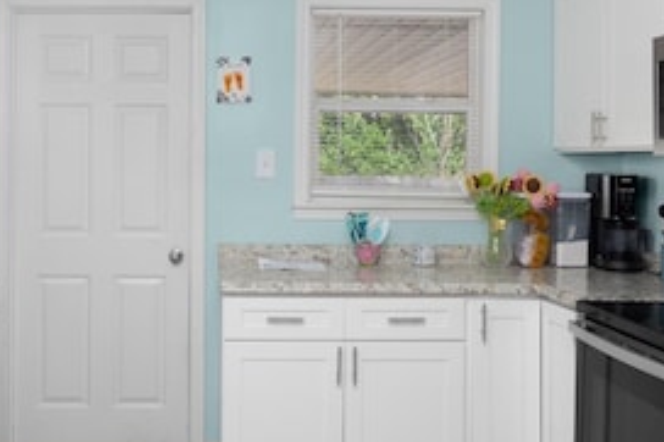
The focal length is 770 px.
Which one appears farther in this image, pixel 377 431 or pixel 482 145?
pixel 482 145

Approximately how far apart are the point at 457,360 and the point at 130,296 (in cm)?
147

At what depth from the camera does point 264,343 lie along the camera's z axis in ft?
9.53

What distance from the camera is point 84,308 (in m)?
3.47

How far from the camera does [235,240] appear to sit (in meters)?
3.47

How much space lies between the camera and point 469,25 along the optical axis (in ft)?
11.9

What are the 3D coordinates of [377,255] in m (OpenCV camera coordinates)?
(0.18, 0.14, 3.41)

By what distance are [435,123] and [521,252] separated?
695 millimetres

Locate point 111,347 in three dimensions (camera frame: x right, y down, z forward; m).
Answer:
(-1.03, 0.58, 3.49)

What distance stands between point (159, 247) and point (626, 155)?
2146 millimetres

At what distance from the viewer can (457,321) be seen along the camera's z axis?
3007 millimetres

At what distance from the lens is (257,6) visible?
3.40m

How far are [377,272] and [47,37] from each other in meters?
1.81

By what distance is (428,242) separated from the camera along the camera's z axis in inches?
142

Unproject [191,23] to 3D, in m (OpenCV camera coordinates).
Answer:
(-0.64, -0.90, 3.39)

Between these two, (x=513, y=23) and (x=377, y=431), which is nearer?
(x=377, y=431)

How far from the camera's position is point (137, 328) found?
11.5ft

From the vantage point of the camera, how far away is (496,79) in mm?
3598

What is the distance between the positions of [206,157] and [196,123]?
160mm

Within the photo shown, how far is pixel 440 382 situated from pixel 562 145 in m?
1.24

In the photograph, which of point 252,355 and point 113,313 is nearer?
point 252,355
